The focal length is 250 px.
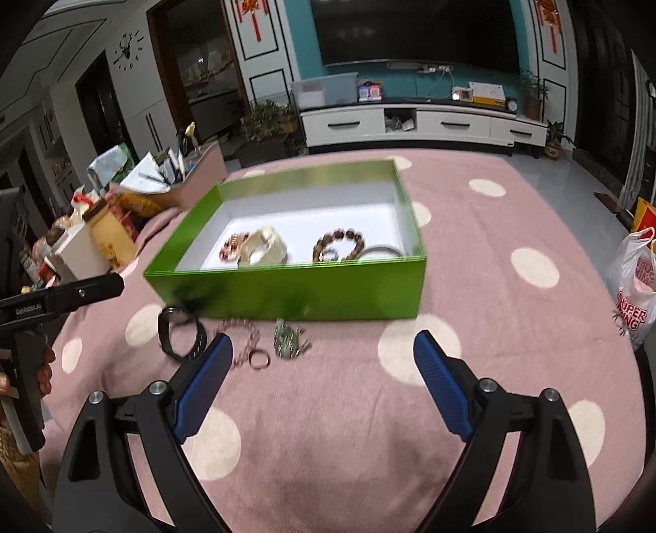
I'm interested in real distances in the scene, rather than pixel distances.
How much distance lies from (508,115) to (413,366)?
2.108 meters

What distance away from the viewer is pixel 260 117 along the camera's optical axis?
1.724 meters

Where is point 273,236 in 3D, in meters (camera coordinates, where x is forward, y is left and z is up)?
(0.283, 0.058, 0.034)

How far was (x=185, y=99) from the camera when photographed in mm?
2008

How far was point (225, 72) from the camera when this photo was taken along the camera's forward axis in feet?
9.461

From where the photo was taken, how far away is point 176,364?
0.218 meters

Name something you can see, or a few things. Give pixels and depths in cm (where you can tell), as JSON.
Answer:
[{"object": "green charm", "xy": [289, 342], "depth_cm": 21.2}, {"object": "ring", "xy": [259, 361]}, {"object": "plastic bag", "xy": [635, 287]}]

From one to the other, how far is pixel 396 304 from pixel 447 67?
2.165 m

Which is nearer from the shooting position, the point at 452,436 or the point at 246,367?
the point at 452,436

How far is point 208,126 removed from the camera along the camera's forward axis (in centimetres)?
270.9

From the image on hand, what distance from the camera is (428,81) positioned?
1.501 meters

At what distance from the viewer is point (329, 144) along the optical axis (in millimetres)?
1771

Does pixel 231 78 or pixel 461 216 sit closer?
pixel 461 216

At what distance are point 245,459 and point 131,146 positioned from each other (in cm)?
355.1

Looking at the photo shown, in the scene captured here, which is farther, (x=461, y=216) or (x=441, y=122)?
(x=441, y=122)

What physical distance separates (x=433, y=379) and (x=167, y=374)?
0.252 m

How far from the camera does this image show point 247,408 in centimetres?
18.0

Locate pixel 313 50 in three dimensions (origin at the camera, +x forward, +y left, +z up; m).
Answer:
(1.461, 0.086, 1.723)
